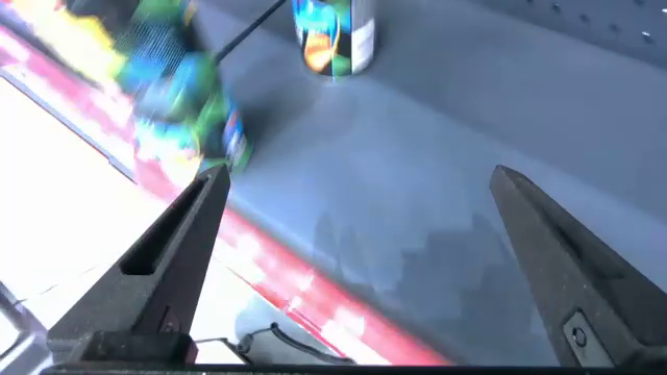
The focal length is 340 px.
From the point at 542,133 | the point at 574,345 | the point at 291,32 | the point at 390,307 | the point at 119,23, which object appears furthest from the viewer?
the point at 291,32

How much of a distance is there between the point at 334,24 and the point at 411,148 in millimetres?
107

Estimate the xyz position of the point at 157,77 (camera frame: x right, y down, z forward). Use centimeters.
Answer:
(-8.0, -5.2, 15.8)

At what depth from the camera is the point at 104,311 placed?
6.7 centimetres

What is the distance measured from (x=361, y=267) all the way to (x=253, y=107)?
159 mm

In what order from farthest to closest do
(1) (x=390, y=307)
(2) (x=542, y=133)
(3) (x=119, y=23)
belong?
(2) (x=542, y=133) > (1) (x=390, y=307) > (3) (x=119, y=23)

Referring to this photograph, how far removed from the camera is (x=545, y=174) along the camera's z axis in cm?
24.3

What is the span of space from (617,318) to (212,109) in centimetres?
18.8

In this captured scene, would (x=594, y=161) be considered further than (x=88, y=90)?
No

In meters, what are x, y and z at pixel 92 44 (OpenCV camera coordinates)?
(-0.096, -0.058, 0.137)

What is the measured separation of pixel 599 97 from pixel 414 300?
0.752 ft

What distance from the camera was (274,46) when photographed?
0.318 meters

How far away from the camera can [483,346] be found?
0.193 m

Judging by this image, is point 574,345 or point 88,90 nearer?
point 574,345

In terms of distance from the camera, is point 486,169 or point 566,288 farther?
point 486,169

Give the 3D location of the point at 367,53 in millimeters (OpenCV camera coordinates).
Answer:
(29, -112, 283)

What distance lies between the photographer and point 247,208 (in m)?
0.239

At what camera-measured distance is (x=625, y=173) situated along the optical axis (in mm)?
241

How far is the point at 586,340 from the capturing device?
0.249 ft

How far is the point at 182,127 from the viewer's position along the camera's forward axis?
0.618 feet

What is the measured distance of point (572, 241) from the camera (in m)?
0.086

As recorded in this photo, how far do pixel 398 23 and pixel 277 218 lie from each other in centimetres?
22.3
